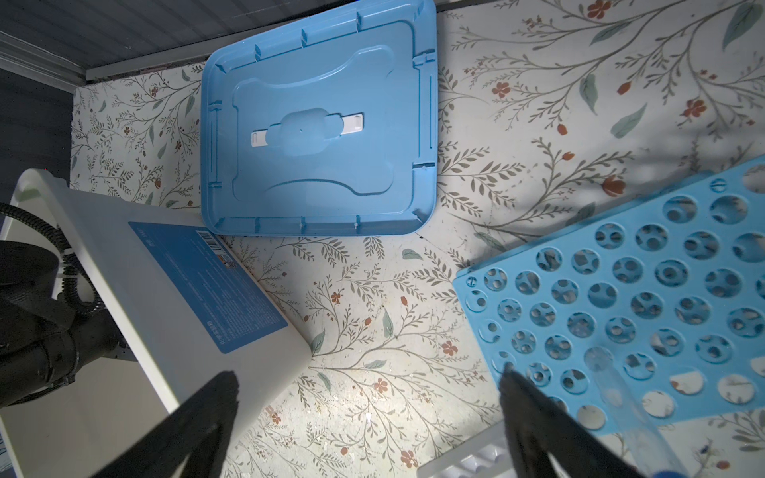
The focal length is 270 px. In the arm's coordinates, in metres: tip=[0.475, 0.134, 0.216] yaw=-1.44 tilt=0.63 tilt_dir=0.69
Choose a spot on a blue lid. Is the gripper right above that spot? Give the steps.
Blue lid: pixel (320, 95)
Going straight down, the gripper lands at: (436, 294)
Offset right in the image ~ -0.134 m
Offset up in the image ~ 0.222 m
Image right, in the arm's axes = (cos(yaw), sin(yaw)) = (cos(-1.44), sin(-1.44)) = (0.130, -0.991)
Image up, in the arm's axes = (-sin(yaw), cos(yaw)) = (0.991, 0.130)
Move = offset right * image right + offset up * image up = -0.134 * (0.130, -0.991) + 0.222 * (0.991, 0.130) = (0.203, 0.162) m
Target = tip + move = (0.475, 0.134) + (0.203, 0.162) = (0.678, 0.296) m
Distance to move = sqrt(0.203**2 + 0.162**2) = 0.260 m
Lined up (within 0.02 m)? 0.260 >= 0.02, so no
